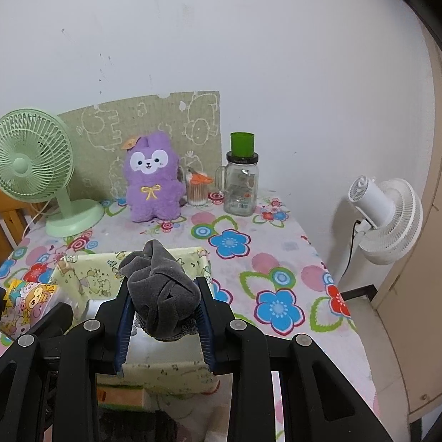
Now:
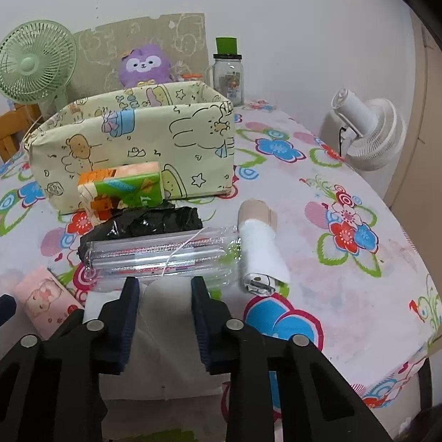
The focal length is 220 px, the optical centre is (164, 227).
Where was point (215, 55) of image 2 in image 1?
[228, 156]
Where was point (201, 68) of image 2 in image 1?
[213, 160]
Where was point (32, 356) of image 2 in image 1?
on the gripper
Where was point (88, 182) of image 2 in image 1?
hidden
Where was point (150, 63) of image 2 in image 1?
[156, 161]
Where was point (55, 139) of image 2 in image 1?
hidden
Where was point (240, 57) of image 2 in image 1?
[255, 160]
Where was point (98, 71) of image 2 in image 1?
[102, 157]
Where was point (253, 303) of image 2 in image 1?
out of view
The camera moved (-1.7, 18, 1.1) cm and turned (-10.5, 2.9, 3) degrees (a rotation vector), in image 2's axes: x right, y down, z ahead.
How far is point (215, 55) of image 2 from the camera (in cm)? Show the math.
In image 1: (228, 156)
Lens distortion: too large to triangulate
Depth ≈ 40.2 cm
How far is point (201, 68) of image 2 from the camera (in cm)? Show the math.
In image 1: (213, 160)
Lens distortion: too large to triangulate
Depth ≈ 52.0 cm
